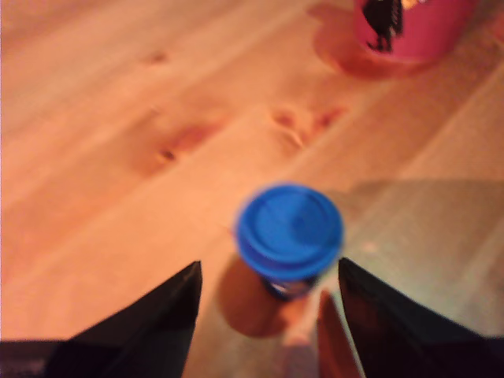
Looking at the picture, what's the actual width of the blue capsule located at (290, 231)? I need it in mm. Around 34mm, I'd say.
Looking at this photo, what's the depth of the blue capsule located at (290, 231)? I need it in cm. Close to 11.5cm.
